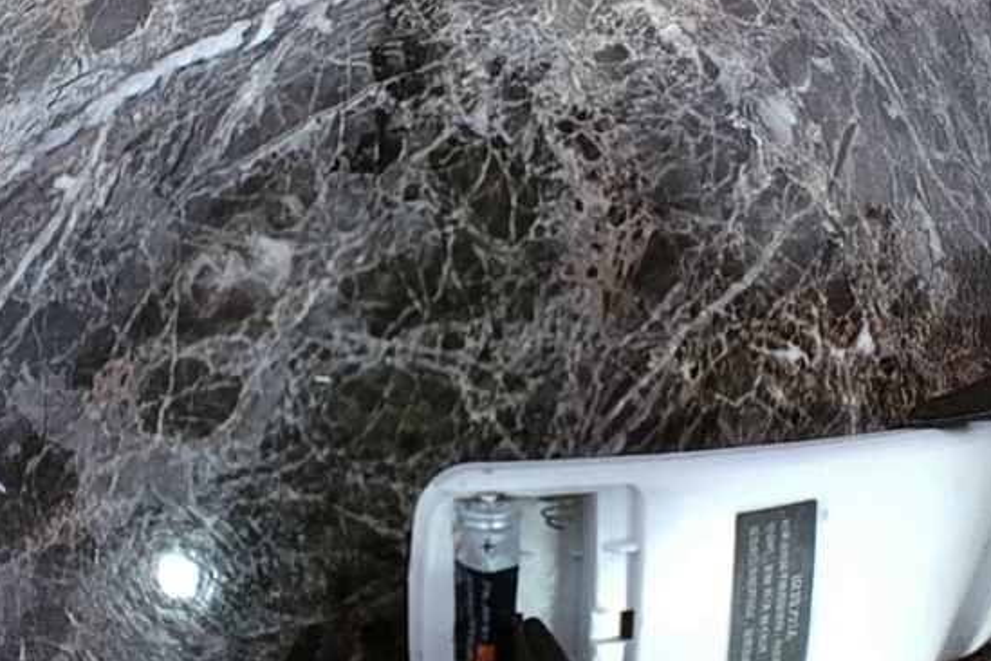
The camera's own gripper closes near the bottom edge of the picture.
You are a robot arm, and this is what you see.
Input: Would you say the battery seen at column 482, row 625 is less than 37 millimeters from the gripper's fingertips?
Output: Yes
